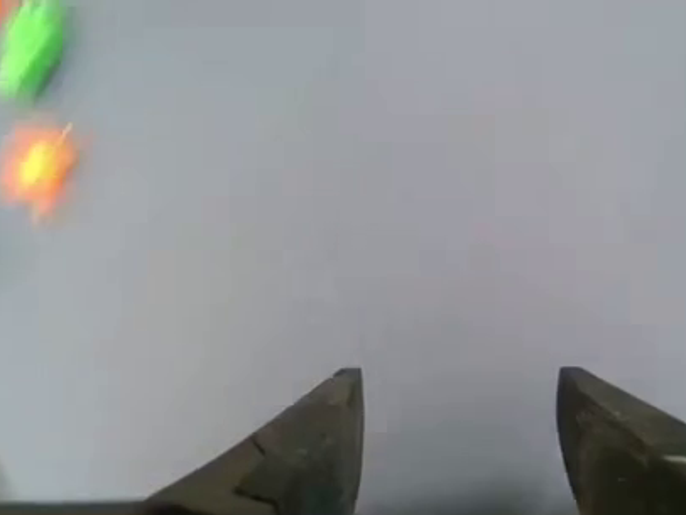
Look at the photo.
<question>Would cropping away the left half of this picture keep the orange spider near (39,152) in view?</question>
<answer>No</answer>
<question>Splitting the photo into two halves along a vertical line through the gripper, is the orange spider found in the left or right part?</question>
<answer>Left</answer>
